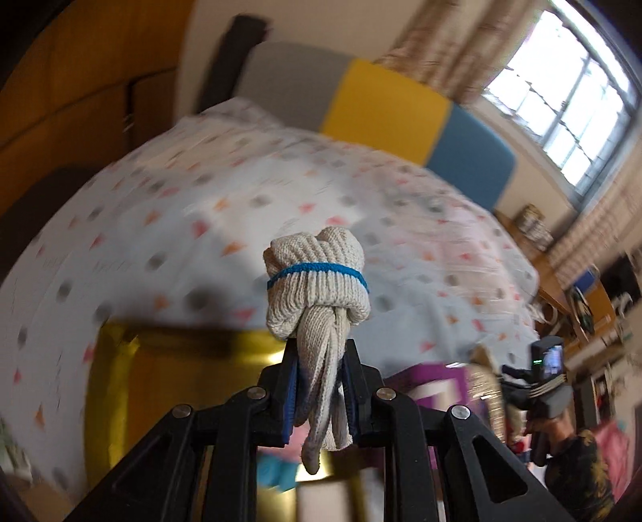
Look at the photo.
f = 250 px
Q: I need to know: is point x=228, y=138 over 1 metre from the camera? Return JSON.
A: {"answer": false}
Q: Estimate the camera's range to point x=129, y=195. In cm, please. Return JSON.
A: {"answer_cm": 36.9}
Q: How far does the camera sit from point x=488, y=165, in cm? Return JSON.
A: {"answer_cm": 71.3}
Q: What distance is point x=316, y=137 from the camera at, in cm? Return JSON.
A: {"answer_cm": 72.8}
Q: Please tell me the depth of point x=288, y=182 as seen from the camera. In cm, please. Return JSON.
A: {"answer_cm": 47.5}
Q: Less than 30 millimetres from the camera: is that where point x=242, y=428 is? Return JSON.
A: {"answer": false}
